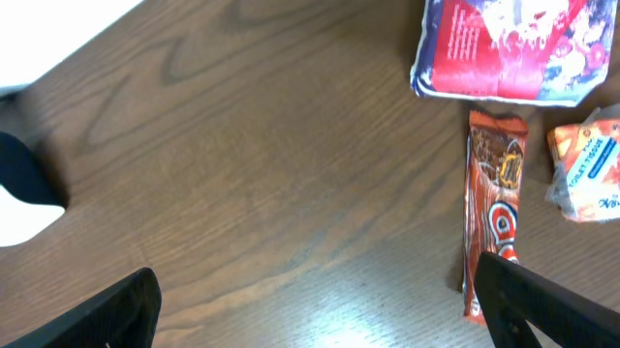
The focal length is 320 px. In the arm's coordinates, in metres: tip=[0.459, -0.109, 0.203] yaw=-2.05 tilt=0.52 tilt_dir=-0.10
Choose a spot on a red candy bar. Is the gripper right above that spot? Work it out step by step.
Red candy bar: pixel (494, 213)
Going straight down, the gripper lands at: (353, 221)
Gap right in the picture ≈ 0.118 m
Gap up in the picture ≈ 0.012 m
Picture right, in the arm's axes = (cos(yaw), sin(yaw)) = (cos(-2.05), sin(-2.05)) = (-0.461, -0.887)
Picture up, in the arm's axes = (-sin(yaw), cos(yaw)) = (0.887, -0.461)
Move = gap right × picture right + gap up × picture up = 0.118 × (-0.461, -0.887) + 0.012 × (0.887, -0.461) = (-0.044, -0.110) m
Goal = tip + move = (0.459, -0.109) + (-0.044, -0.110) = (0.415, -0.219) m
Length of the move = √((-0.044)² + (-0.110)²) = 0.118 m
Lined up (within 0.02 m)? 0.118 ≥ 0.02, so no
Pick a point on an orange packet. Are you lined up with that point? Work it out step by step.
Orange packet: pixel (586, 174)
Going straight down, the gripper lands at: (353, 221)
Gap right in the picture ≈ 0.176 m
Gap up in the picture ≈ 0.044 m
Picture right, in the arm's axes = (cos(yaw), sin(yaw)) = (cos(-2.05), sin(-2.05)) = (-0.461, -0.887)
Picture up, in the arm's axes = (-sin(yaw), cos(yaw)) = (0.887, -0.461)
Move = gap right × picture right + gap up × picture up = 0.176 × (-0.461, -0.887) + 0.044 × (0.887, -0.461) = (-0.042, -0.176) m
Goal = tip + move = (0.459, -0.109) + (-0.042, -0.176) = (0.417, -0.285) m
Length of the move = √((-0.042)² + (-0.176)²) = 0.181 m
Lined up (within 0.02 m)? 0.181 ≥ 0.02, so no
